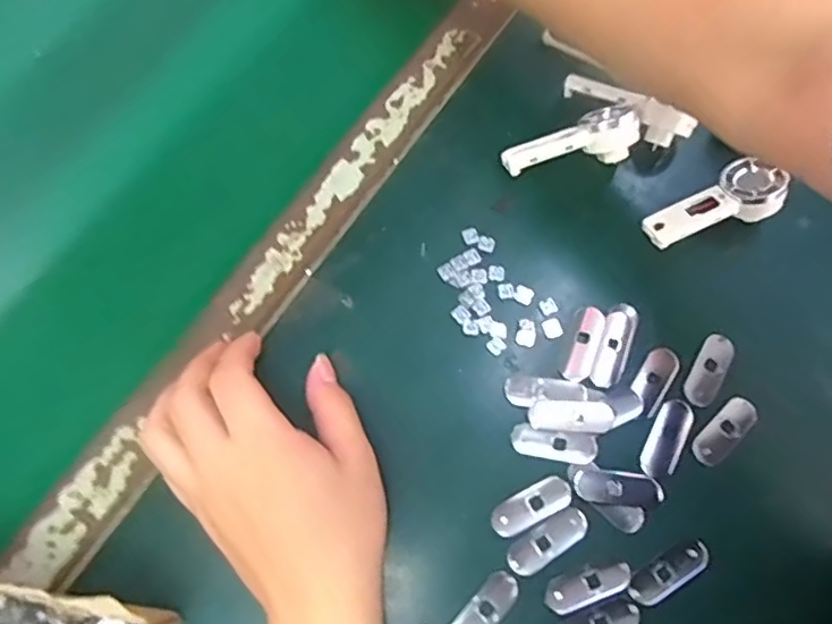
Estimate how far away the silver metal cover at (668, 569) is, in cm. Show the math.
Edges: (631, 598), (705, 545)
Real size ≈ 5.3 cm
Apparent size = √((705 - 631)² + (598 - 545)²) = 91 px
Focal length ≈ 630 px
Distance = focal length · real size / apparent size = 630 · 5.3 / 91 = 36.7 cm
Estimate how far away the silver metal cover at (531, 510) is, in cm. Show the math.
Edges: (492, 528), (569, 484)
Real size ≈ 5.2 cm
Apparent size = √((569 - 492)² + (528 - 484)²) = 89 px
Distance = focal length · real size / apparent size = 630 · 5.2 / 89 = 36.8 cm
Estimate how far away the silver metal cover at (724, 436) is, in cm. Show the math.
Edges: (751, 402), (697, 461)
Real size ≈ 4.9 cm
Apparent size = √((751 - 697)² + (461 - 402)²) = 80 px
Distance = focal length · real size / apparent size = 630 · 4.9 / 80 = 38.6 cm
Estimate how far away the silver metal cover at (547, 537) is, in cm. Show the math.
Edges: (510, 569), (585, 514)
Real size ≈ 5.3 cm
Apparent size = √((585 - 510)² + (569 - 514)²) = 93 px
Distance = focal length · real size / apparent size = 630 · 5.3 / 93 = 35.9 cm
